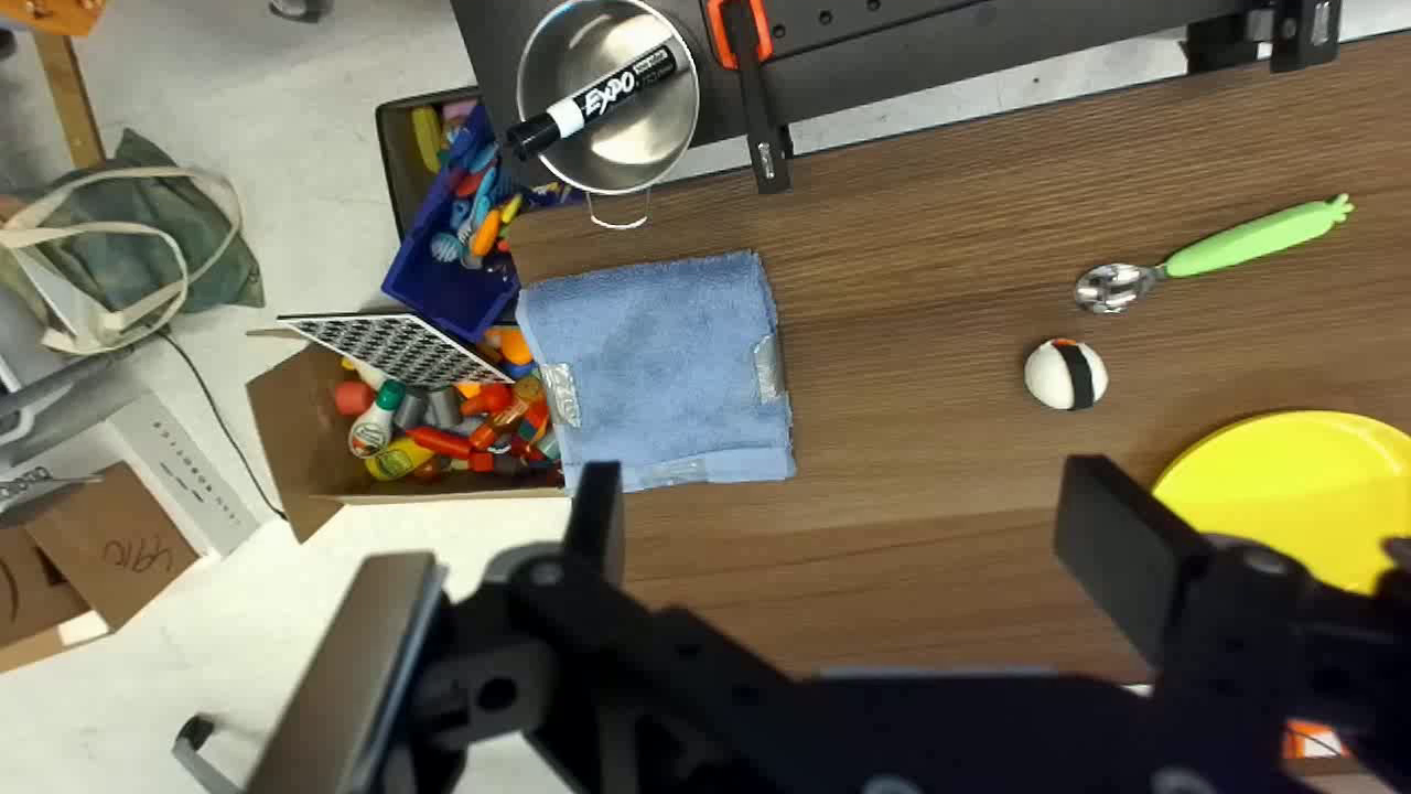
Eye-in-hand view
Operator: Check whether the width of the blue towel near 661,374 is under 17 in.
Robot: yes
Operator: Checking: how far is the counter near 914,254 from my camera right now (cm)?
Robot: 52.6 cm
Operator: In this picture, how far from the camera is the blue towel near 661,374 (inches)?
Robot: 22.5 in
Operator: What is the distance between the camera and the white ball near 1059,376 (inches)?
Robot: 20.6 in
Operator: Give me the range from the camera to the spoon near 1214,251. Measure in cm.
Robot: 48.9 cm
